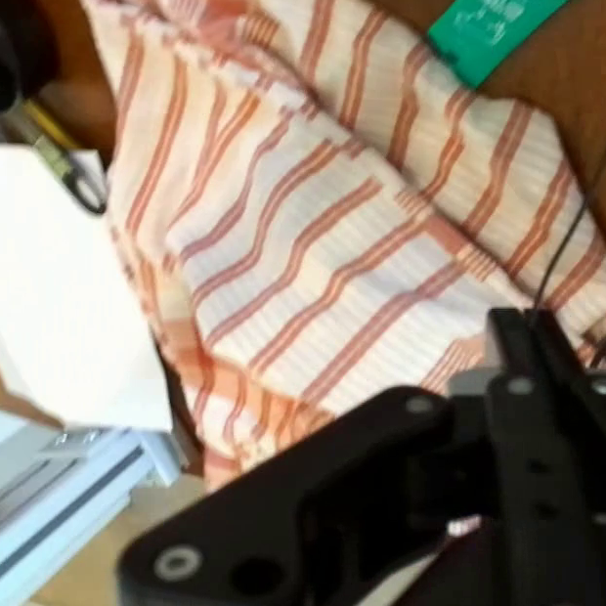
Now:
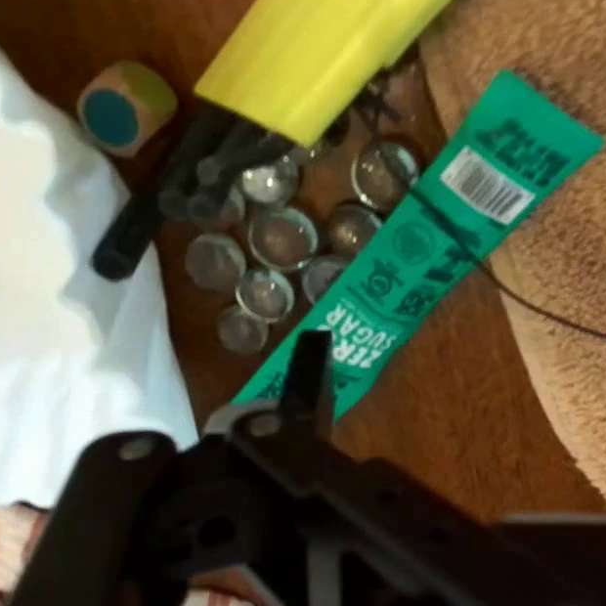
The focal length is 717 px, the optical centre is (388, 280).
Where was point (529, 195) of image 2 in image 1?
out of view
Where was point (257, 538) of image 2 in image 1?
on the gripper
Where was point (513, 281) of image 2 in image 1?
out of view
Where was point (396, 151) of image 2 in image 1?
out of view
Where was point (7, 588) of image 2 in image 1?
[336, 83]
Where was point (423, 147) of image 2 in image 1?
out of view
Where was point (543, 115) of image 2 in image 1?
out of view
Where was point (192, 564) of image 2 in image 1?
on the gripper
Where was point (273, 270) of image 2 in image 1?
out of view
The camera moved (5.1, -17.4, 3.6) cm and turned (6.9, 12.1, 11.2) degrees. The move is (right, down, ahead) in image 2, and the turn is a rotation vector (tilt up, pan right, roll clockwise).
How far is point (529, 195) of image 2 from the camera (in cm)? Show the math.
Match in image 1: out of view, so can't triangulate
Depth by eye ≈ 17.6 cm
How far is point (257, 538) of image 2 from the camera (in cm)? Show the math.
Match in image 1: it moves with the camera, so can't triangulate
Depth by eye ≈ 11.5 cm
